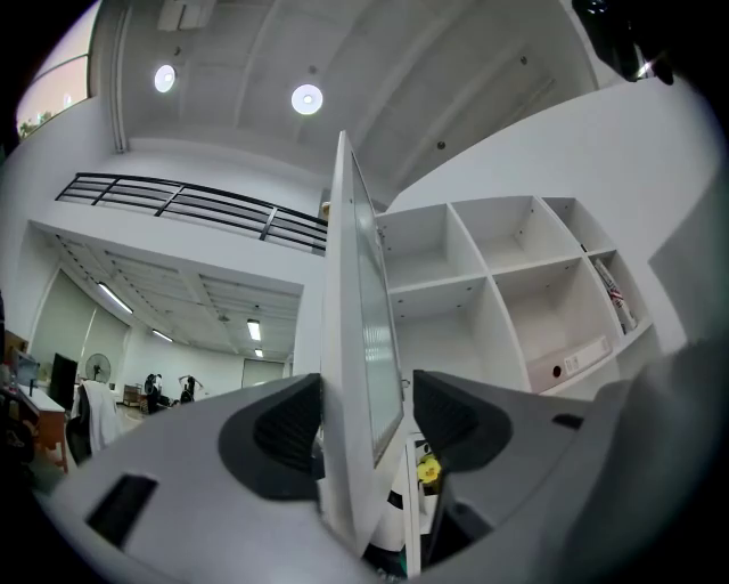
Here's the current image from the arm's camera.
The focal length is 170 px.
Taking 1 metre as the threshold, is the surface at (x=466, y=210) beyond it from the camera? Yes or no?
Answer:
no
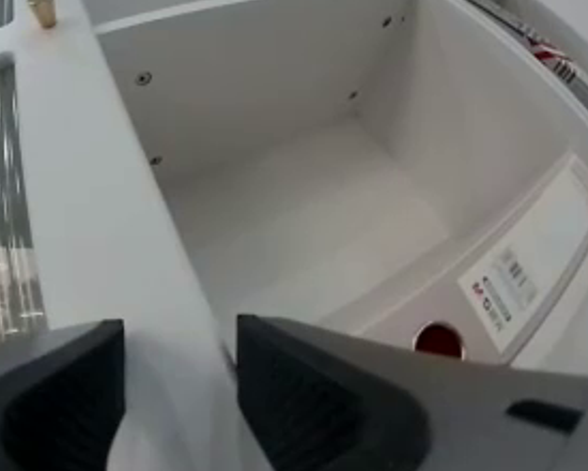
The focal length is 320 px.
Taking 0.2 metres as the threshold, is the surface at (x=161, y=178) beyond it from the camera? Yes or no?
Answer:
yes
